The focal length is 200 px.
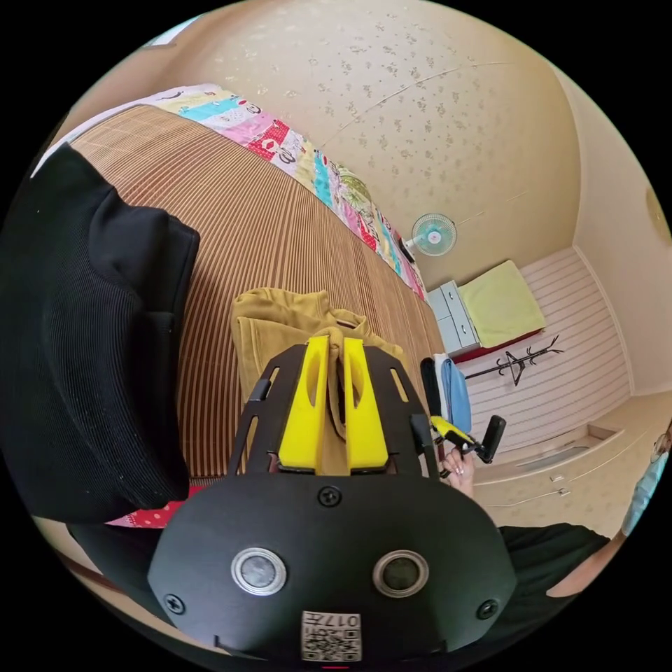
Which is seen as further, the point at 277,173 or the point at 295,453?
the point at 277,173

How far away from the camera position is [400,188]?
1141mm

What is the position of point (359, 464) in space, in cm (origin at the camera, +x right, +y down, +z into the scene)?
(0.8, 4.2, 6.1)

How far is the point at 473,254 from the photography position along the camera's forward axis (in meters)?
1.74

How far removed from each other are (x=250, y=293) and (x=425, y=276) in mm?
2229

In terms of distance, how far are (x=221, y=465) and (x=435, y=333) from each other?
1.26 m

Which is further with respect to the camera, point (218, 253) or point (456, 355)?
point (456, 355)

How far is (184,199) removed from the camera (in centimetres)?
22.1

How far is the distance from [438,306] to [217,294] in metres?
2.36

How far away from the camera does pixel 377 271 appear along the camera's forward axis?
2.541ft

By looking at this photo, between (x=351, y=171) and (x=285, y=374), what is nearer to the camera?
(x=285, y=374)

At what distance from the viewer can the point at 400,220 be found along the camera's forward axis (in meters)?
1.40

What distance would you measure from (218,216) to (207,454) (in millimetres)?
362

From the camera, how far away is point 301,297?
34.4 cm

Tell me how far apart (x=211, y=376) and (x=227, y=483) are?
19.1 centimetres

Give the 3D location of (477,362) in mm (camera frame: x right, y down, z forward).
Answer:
(1740, 244, 2089)

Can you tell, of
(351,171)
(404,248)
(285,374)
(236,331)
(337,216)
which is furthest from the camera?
(404,248)

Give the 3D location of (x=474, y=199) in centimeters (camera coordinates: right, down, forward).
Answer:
(115.6, -120.5, 115.2)

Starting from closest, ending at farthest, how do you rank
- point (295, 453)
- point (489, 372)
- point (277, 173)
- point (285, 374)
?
point (295, 453) → point (285, 374) → point (277, 173) → point (489, 372)

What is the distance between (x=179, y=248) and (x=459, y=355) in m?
2.54

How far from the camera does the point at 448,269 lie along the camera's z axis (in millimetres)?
1956

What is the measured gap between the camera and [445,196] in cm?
117.2

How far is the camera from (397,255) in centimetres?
118.4
